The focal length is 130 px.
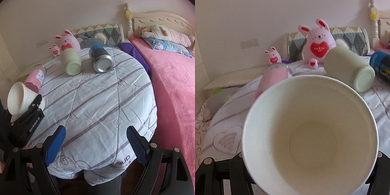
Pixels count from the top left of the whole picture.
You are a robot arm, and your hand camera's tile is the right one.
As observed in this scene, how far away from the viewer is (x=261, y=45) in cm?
133.8

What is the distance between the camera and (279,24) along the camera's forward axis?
46.16 inches

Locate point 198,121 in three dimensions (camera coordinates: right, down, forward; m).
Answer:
(-0.989, 0.250, 1.085)

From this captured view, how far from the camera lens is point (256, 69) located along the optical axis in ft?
4.757

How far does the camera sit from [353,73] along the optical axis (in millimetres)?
211

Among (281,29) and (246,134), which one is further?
(281,29)

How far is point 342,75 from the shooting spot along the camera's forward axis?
0.779 feet

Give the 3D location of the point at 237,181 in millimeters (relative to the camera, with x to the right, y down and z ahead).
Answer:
(-32, 46, 57)

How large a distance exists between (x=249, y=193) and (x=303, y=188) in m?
0.034

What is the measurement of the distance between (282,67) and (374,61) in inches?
8.41

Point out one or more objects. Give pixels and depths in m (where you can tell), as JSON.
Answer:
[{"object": "white paper cup", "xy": [310, 142]}, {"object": "red heart", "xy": [317, 45], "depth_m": 0.379}, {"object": "pink glass jar", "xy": [274, 79]}, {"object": "pale green jar", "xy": [349, 70], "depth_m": 0.219}]

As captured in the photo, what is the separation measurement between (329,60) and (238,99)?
9.25 inches

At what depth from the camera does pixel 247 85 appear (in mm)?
381

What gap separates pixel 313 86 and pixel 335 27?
1.178 metres

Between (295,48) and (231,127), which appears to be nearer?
(231,127)

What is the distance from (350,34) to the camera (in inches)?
36.27

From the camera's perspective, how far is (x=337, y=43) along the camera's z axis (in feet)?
2.913

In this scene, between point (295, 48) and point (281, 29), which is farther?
point (281, 29)
